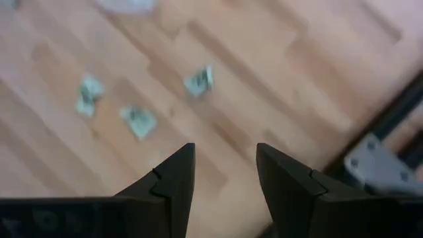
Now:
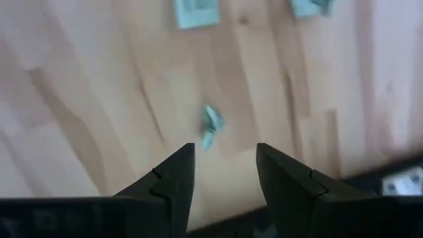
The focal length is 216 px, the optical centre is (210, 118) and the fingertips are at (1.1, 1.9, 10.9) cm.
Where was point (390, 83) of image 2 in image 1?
[296, 90]
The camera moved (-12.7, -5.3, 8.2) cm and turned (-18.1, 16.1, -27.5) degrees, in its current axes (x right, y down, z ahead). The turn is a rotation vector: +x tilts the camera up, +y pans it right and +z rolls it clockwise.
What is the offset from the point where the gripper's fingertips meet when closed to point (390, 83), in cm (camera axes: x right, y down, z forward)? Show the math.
In image 1: (296, 90)
Lens distortion: small
Corrected for the turn = (296, 90) rotated by (18.1, -16.1, 27.5) degrees = (255, 53)
Parallax in x = 255 - 390 = -135 px
Pixels from centre = 255 - 210 = 45 px
Depth = (focal length * move right - pixels from centre * move ahead) / parallax = (216 * (-12.7) - 45 * 8.2) / (-135) = (-2743.2 - 369) / (-135) = -3112.2 / (-135) = 23.1 cm
Right of the camera: about 19.6 cm
Down from the camera: about -3.7 cm
From the fingertips = (right, down, depth) - fingertips = (19.6, -3.7, 23.1) - (1.1, 1.9, 10.9) = (18.5, -5.6, 12.2) cm
Would closing now pinch that exact spot? no
